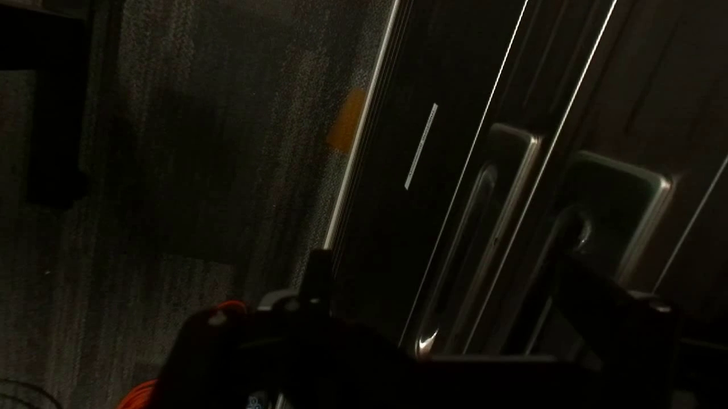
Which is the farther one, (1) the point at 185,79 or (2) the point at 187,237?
(2) the point at 187,237

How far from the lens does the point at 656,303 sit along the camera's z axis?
117 millimetres

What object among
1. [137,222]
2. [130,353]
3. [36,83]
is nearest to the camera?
[36,83]

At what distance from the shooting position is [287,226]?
3.152 feet

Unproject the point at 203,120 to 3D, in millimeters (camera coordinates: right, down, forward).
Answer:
(-331, -178, 852)

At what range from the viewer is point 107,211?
882mm

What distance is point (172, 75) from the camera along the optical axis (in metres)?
0.813

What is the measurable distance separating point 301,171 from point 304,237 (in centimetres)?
15.9

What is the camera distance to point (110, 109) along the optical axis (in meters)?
0.816

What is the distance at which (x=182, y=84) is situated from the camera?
822 mm

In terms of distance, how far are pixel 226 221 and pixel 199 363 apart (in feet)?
2.902

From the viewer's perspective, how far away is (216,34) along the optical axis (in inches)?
31.58

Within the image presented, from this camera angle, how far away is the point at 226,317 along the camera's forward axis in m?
0.107

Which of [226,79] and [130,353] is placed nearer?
[226,79]

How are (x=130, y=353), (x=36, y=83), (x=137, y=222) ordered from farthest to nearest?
(x=130, y=353), (x=137, y=222), (x=36, y=83)

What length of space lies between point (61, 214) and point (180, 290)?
11.37 inches

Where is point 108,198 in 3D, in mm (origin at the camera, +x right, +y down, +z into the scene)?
(-537, -18, 873)

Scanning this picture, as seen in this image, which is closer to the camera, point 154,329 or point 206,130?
point 206,130

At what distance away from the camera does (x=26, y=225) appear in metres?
0.864

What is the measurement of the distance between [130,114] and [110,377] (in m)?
0.653

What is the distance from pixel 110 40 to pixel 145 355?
2.361 feet

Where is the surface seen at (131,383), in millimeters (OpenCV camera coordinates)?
(-581, 439, 1039)

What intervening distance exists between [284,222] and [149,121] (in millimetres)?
344
